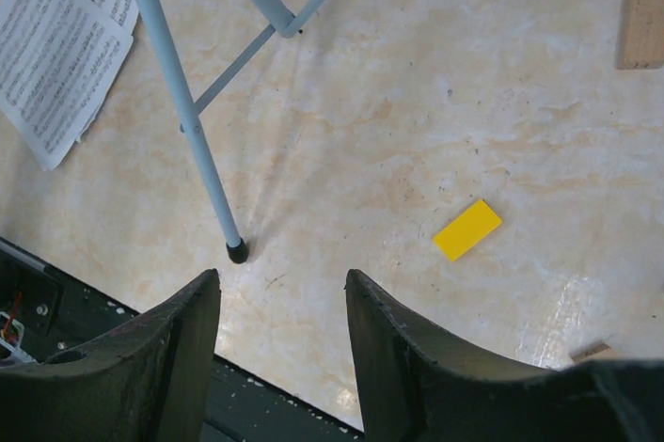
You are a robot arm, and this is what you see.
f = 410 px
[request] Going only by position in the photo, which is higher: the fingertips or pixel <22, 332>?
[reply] The fingertips are higher in the photo.
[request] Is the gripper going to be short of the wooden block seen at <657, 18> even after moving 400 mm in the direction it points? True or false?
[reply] False
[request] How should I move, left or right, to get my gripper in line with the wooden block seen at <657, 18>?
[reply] Should be right.
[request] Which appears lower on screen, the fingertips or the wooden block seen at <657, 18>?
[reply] The fingertips are lower in the photo.
